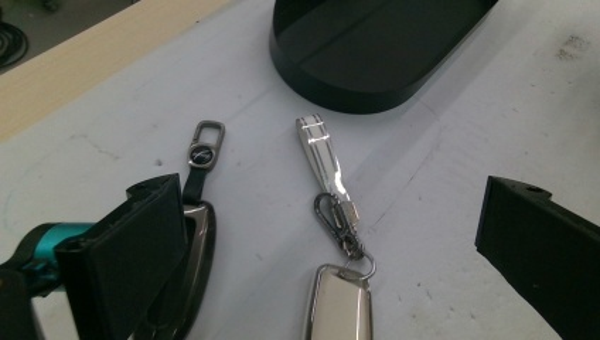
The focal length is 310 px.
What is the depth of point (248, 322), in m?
0.187
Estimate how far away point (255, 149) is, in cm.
23.7
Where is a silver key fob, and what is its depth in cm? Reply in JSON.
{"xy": [340, 318], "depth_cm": 18.1}
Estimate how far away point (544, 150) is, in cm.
26.4
